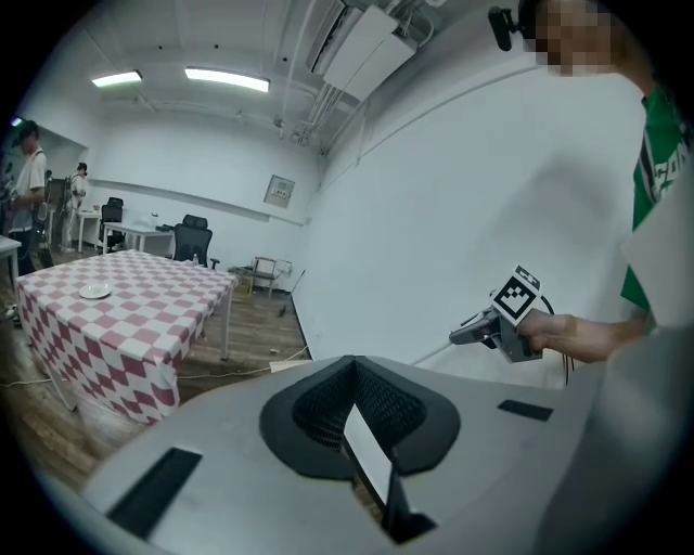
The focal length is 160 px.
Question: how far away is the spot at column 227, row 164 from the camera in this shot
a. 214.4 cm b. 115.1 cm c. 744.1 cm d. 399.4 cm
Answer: a.

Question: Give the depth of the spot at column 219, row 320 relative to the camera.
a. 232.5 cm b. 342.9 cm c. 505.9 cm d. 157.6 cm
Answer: d.

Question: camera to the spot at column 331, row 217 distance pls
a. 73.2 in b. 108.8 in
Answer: a.

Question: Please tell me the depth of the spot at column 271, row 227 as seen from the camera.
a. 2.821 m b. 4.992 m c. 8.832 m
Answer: a.

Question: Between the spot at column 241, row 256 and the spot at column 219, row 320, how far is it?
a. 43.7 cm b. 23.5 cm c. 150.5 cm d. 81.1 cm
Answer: c.

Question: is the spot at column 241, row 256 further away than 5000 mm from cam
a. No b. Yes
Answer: a.

